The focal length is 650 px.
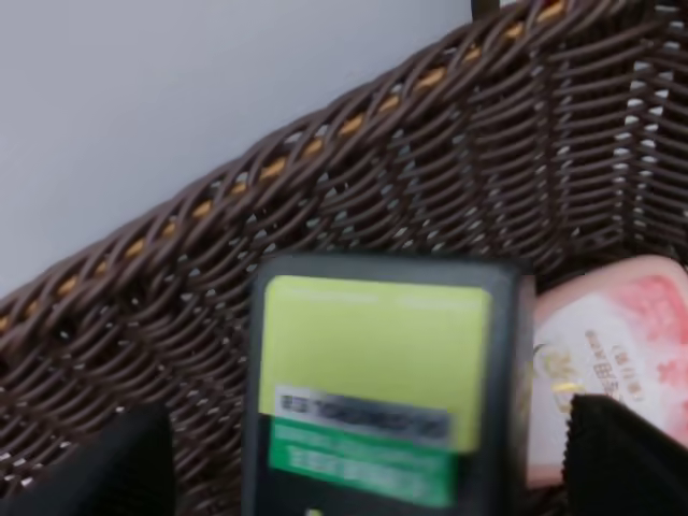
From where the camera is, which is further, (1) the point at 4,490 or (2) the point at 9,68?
(2) the point at 9,68

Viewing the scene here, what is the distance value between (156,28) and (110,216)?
0.084 meters

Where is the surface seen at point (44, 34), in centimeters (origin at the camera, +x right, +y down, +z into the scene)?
(-12.7, -9.4, 27.4)

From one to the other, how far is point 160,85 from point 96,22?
0.035 meters

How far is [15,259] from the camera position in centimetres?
28.5

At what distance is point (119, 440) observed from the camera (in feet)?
0.336

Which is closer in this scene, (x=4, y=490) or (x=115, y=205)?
(x=4, y=490)

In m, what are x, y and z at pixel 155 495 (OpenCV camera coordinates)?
(-0.034, 0.041, 0.114)

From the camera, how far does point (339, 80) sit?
294 mm

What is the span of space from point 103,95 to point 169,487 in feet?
0.687

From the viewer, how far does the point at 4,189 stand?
11.20 inches

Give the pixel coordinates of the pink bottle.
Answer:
(602, 367)

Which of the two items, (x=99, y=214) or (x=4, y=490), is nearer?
(x=4, y=490)

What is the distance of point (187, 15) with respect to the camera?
0.283 m

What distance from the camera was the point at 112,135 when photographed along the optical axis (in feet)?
0.941

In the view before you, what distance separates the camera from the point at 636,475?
3.82 inches

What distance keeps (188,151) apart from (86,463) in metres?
0.214

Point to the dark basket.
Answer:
(430, 161)

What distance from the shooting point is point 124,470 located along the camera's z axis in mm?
100
